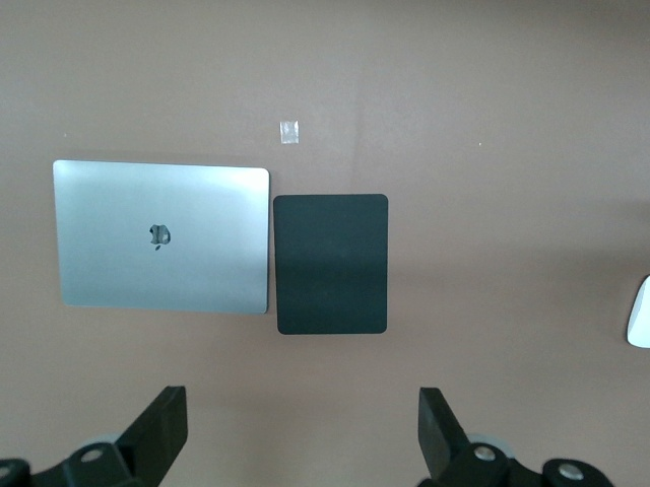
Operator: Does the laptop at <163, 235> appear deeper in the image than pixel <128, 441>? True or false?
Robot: True.
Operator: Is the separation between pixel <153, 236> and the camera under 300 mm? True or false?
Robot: False.
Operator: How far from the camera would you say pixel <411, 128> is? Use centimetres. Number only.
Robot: 53.4
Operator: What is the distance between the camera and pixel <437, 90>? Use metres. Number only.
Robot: 0.524
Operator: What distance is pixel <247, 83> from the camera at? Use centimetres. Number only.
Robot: 52.5
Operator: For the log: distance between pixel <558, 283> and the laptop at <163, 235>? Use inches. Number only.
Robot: 22.7
